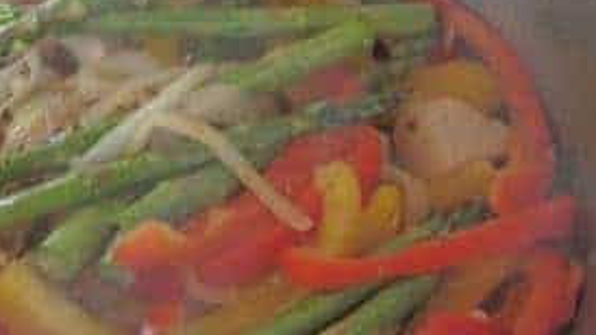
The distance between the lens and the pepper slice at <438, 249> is 19.2 inches.
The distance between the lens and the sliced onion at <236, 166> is 19.8 inches.
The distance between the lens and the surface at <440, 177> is 20.4 inches.
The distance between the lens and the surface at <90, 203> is 19.6 inches.
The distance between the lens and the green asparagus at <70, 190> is 19.5 inches.
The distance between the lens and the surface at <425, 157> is 20.4 inches.
